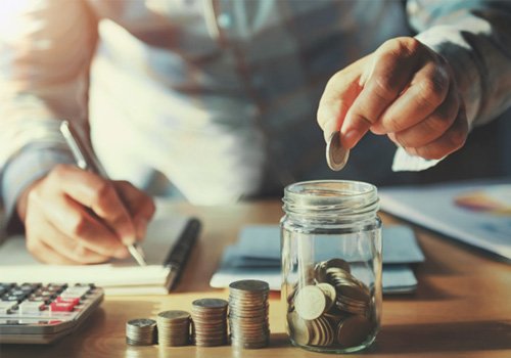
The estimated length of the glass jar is 0.114 meters.
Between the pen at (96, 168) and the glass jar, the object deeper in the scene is the pen.
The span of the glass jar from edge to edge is 0.065 meters.
